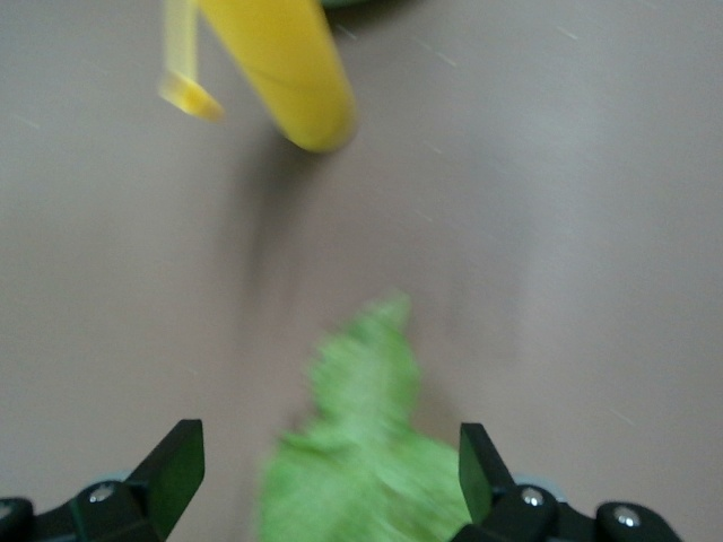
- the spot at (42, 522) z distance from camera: 0.102 meters
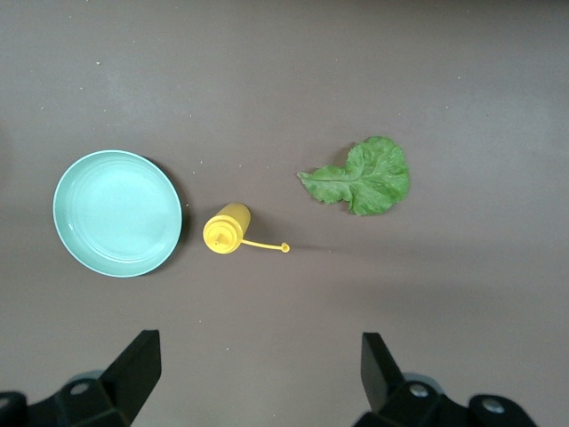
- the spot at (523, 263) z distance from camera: 0.559 meters
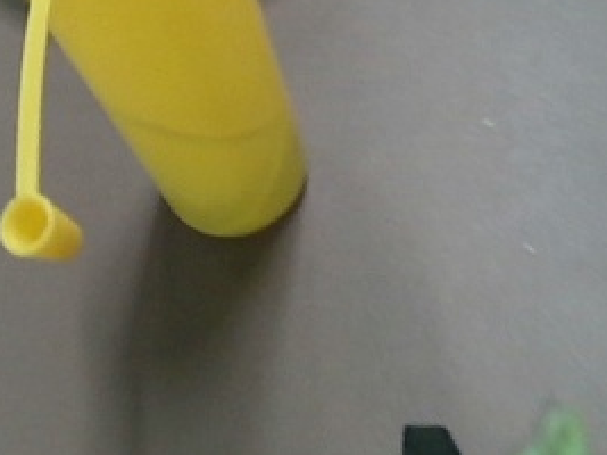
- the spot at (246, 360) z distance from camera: 0.257 meters
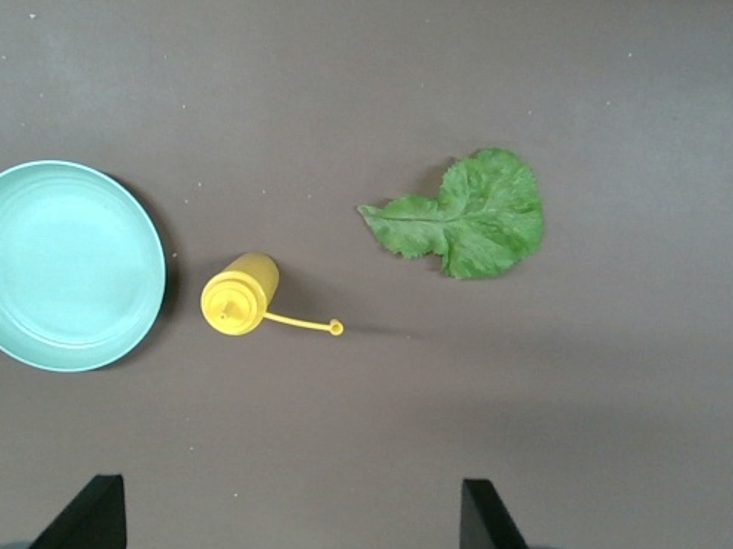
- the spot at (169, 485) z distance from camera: 0.579 meters
